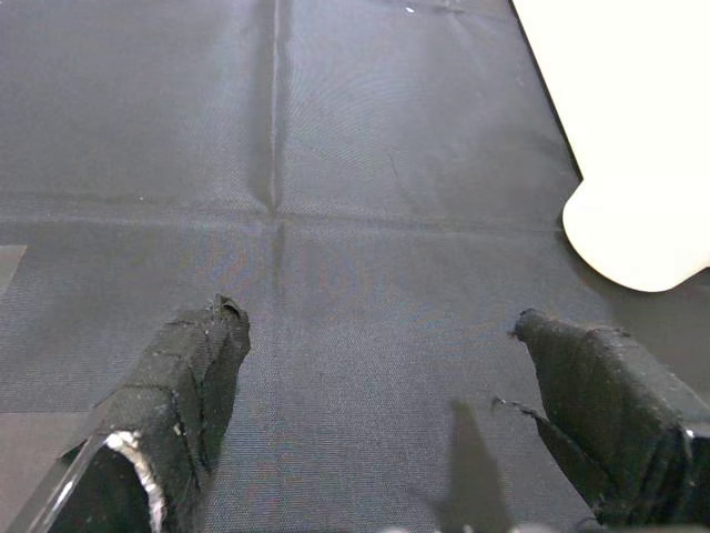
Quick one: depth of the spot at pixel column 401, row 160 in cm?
25.3
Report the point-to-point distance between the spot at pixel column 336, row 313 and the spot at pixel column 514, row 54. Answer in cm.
26.7
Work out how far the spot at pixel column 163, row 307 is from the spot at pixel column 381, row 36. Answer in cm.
24.4
